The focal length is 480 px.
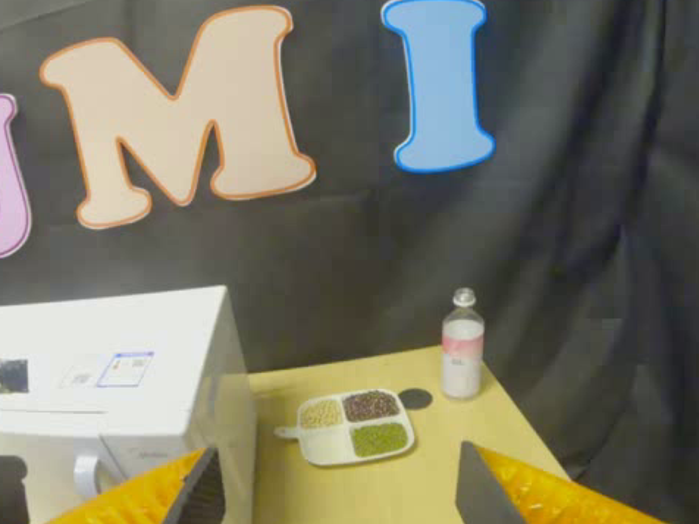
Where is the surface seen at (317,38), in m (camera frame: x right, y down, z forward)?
(-0.039, -0.335, 0.557)

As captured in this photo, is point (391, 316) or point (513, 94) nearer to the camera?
point (513, 94)

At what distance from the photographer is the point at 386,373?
2.421ft

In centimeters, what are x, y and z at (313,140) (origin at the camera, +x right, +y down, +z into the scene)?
(-4.8, -18.9, 62.1)

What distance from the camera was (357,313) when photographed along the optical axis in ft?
2.473

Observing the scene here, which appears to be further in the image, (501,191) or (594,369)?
(594,369)

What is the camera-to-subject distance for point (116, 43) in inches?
20.25

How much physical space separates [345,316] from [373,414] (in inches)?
7.61

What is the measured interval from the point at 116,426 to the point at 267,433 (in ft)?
1.100

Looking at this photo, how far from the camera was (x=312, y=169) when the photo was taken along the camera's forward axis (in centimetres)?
64.0

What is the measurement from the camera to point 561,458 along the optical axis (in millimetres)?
927

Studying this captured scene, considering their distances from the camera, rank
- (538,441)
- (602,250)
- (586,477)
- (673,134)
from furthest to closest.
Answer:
1. (586,477)
2. (602,250)
3. (673,134)
4. (538,441)

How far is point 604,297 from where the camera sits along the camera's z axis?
0.802 meters

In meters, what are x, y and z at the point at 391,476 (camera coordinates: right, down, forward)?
(0.055, 0.303, 0.530)

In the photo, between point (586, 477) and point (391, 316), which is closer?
point (391, 316)

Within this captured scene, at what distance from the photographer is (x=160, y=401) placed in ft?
1.165

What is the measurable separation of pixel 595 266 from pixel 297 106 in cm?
61.0

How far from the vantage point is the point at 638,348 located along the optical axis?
80.0cm

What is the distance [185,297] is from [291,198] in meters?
0.219

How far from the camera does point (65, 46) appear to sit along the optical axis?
507 mm

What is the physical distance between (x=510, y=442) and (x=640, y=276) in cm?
45.4

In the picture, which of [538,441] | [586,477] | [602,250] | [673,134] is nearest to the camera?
[538,441]

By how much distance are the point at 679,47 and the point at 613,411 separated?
83.0 centimetres
